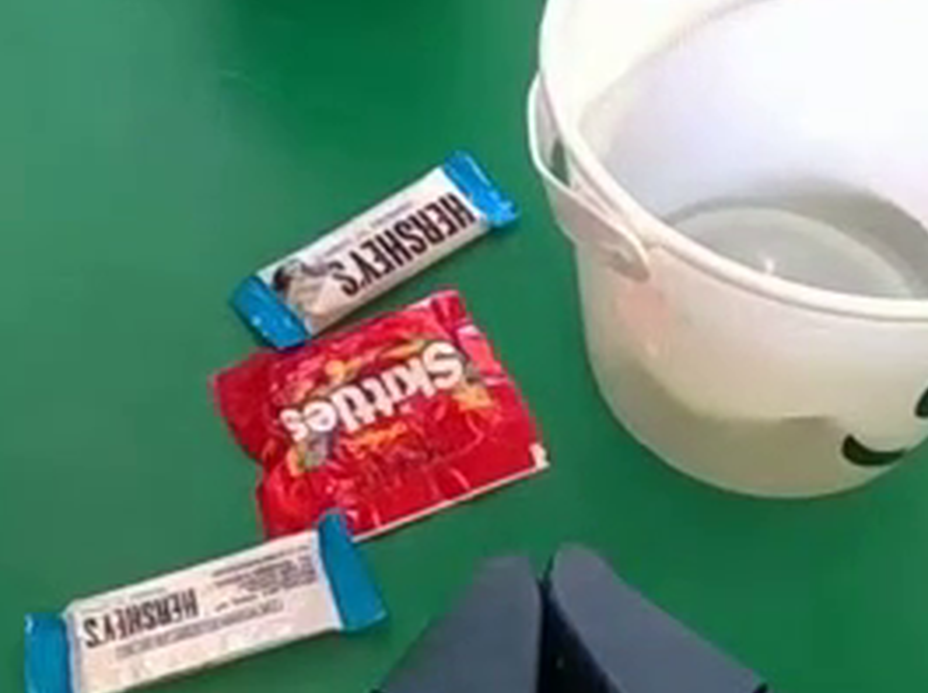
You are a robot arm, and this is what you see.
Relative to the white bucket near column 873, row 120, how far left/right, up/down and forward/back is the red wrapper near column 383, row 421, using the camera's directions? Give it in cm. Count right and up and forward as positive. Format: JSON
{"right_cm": -14.7, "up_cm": -9.0, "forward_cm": -0.8}
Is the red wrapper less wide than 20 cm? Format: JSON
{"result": true}
